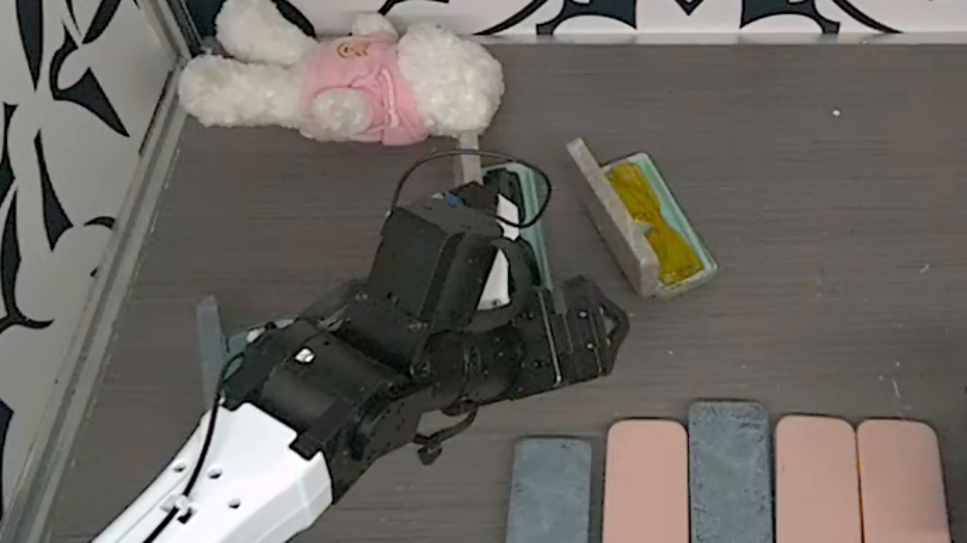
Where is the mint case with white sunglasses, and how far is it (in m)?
(730, 442), 0.888 m
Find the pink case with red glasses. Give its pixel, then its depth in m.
(643, 462), 0.877 m
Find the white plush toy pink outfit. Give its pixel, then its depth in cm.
(407, 83), 107.1 cm
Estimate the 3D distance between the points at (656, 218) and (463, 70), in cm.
24.4
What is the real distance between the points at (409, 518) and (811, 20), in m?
0.712
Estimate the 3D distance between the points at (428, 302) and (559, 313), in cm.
13.0
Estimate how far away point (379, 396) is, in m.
0.538
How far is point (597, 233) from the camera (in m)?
1.036
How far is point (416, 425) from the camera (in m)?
0.568
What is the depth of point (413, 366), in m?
0.580
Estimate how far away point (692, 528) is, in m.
0.845
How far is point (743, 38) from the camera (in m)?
1.278
